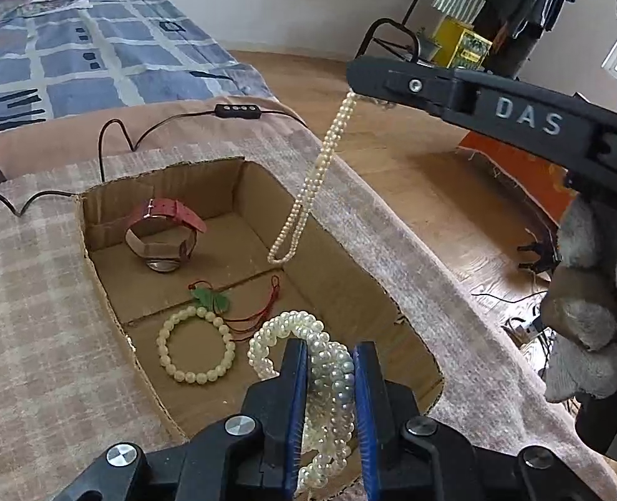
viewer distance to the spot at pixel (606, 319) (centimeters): 9.9
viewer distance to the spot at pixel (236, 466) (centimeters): 7.0
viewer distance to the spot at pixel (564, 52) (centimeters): 224.1
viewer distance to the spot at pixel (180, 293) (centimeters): 28.6
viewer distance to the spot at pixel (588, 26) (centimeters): 202.3
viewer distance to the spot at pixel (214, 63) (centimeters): 67.0
